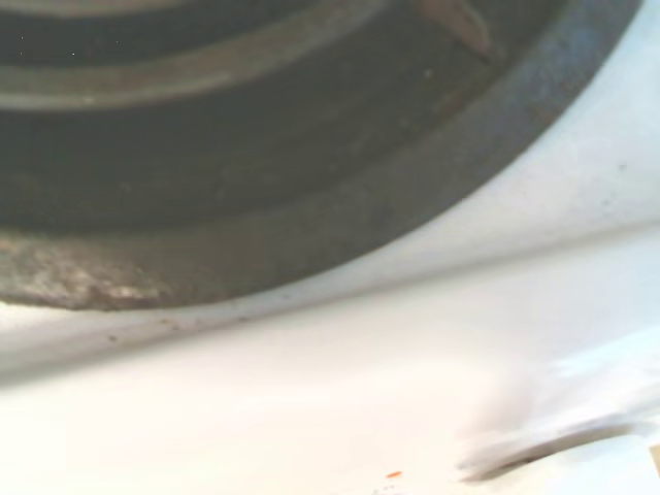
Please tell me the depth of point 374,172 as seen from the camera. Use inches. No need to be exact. Maybe 5 in.
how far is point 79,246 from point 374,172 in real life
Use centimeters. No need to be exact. Roughly 6 cm.
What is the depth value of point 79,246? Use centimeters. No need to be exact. Its depth is about 11 cm.
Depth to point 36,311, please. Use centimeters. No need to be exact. Depth: 11 cm.
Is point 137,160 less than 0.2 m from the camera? yes
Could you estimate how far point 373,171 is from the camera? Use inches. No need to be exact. 5 in, roughly.
